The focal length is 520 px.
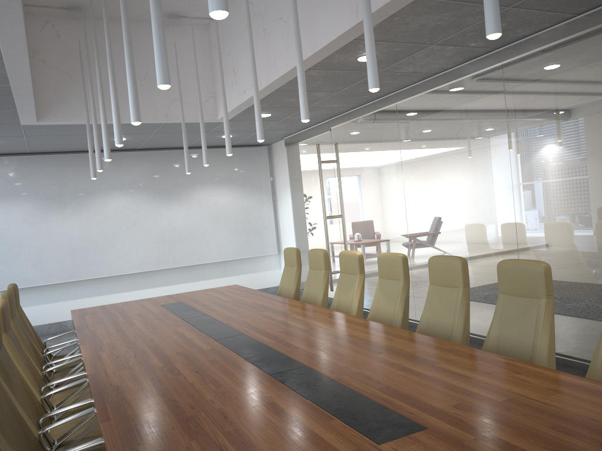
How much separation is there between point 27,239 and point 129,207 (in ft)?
6.37

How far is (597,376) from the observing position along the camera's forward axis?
3173 millimetres

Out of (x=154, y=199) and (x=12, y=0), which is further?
(x=154, y=199)

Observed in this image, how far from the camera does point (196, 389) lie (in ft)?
10.3

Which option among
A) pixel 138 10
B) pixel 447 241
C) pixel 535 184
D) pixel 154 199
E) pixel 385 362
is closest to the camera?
pixel 385 362

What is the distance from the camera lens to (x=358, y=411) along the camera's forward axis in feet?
8.45

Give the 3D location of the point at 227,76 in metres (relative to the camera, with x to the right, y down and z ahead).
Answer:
(-1.10, -2.22, 7.74)

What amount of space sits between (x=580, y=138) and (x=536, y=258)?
136 centimetres

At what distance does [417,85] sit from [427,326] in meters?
3.86

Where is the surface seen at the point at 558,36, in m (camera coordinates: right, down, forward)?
(2.56, -1.88, 5.18)

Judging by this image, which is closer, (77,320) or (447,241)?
(77,320)

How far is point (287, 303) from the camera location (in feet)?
19.1

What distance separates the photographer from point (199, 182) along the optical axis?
36.9 feet

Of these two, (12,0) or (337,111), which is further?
(337,111)

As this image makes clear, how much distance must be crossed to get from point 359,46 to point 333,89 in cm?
181

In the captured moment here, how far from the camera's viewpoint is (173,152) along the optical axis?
36.2ft

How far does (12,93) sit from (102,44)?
2.26 meters

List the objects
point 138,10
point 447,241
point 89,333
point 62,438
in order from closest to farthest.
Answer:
point 62,438
point 89,333
point 447,241
point 138,10

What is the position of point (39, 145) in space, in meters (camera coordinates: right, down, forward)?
(-4.60, -1.41, 9.18)

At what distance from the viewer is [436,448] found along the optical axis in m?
2.12

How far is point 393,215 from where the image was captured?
8.02 meters

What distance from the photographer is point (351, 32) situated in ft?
15.7

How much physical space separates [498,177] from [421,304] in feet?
7.77
